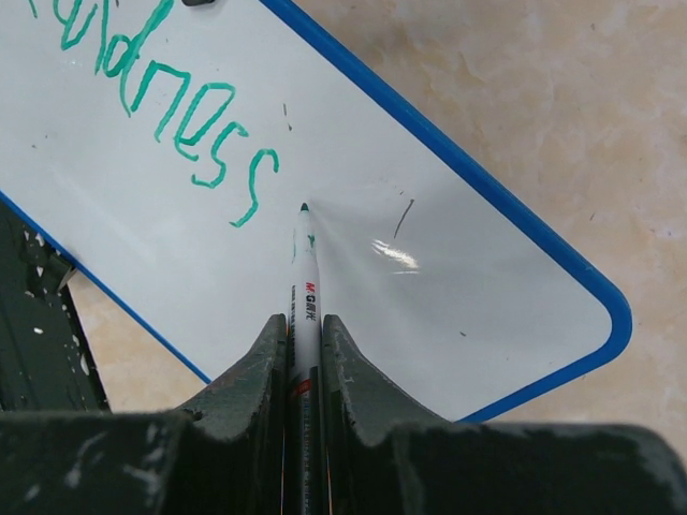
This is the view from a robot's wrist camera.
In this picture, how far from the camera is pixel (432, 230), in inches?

approx. 6.8 in

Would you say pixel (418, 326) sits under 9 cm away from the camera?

nope

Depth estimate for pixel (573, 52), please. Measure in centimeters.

approx. 32.2 cm

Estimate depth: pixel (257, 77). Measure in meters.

approx. 0.170 m

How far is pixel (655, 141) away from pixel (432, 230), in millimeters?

approx. 250 mm

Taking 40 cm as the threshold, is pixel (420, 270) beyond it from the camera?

nope

